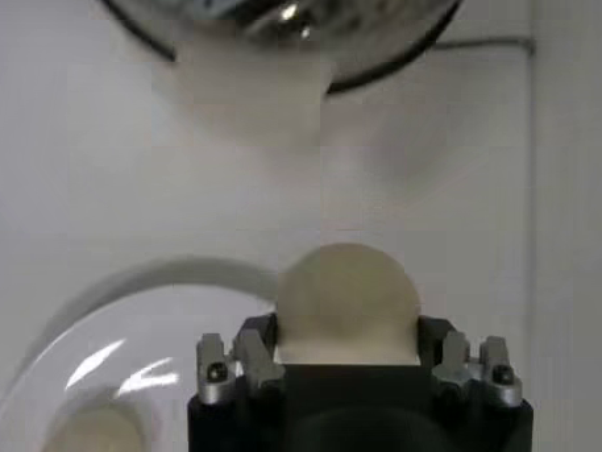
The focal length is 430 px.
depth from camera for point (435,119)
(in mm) 454
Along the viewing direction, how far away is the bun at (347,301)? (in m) 0.213
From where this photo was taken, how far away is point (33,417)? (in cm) 37.1
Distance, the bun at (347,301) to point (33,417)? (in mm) 317
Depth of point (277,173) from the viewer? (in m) 0.432
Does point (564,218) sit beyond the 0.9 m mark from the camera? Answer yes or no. no
